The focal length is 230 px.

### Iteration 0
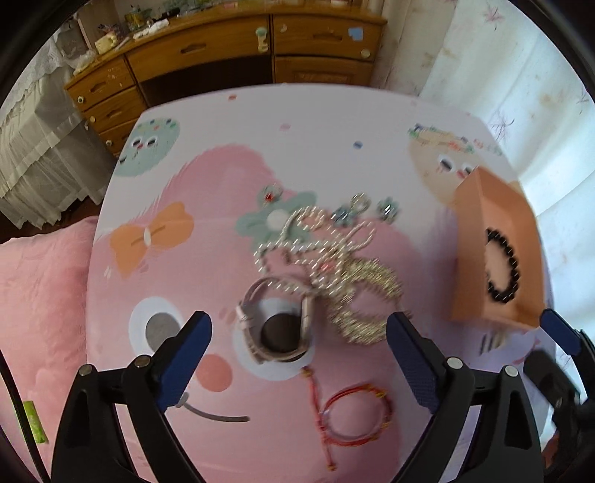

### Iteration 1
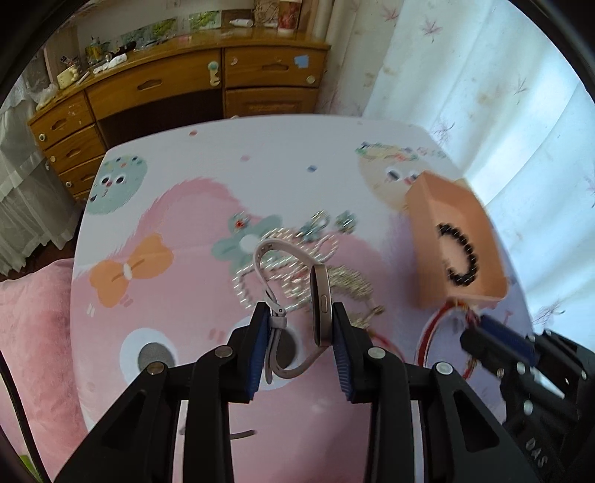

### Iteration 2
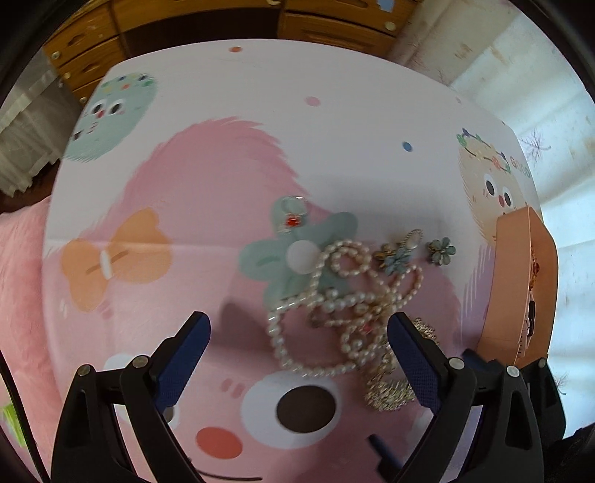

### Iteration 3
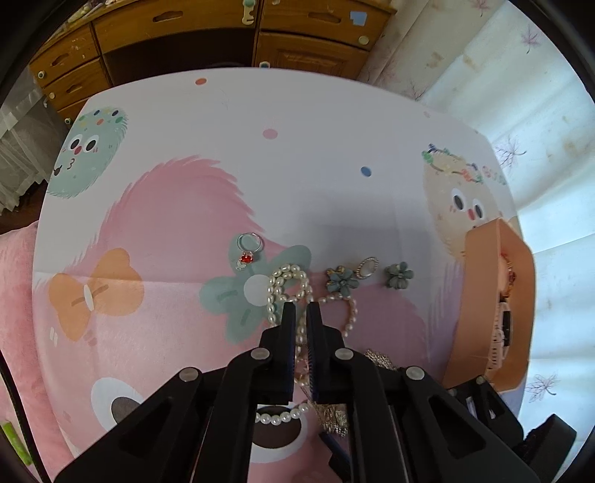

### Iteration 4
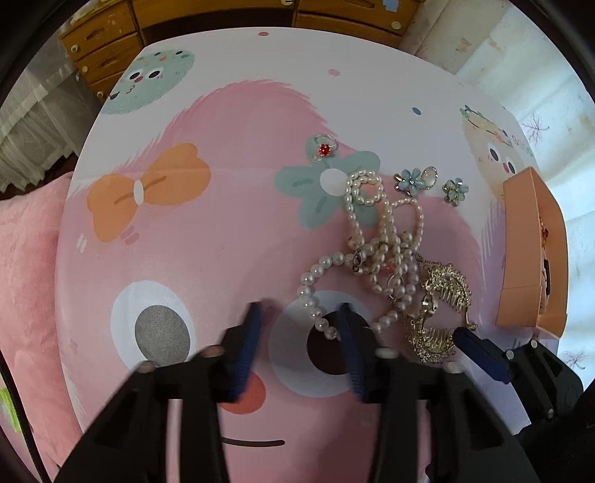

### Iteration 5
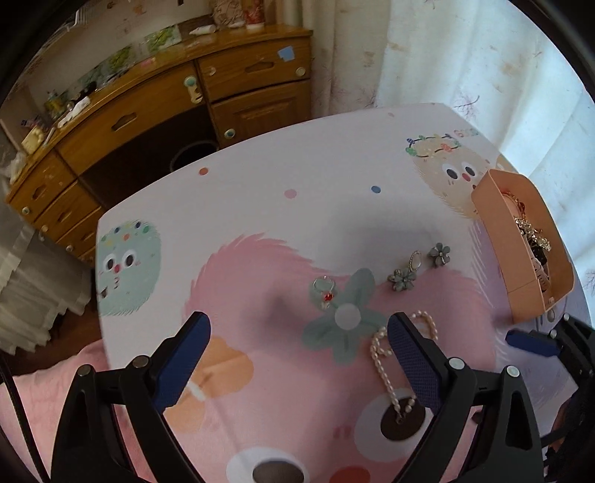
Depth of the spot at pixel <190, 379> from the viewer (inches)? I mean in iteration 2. 4.7 inches
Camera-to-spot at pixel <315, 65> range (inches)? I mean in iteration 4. 6.8 inches
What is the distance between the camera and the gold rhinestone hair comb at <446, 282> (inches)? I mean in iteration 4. 5.7 inches
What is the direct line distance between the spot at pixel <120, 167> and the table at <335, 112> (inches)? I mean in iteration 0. 12.2 inches
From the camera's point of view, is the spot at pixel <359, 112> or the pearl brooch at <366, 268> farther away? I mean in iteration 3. the spot at pixel <359, 112>
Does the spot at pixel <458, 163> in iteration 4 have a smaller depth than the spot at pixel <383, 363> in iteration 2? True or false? false
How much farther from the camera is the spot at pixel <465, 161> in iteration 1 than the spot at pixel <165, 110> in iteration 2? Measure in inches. 8.2 inches
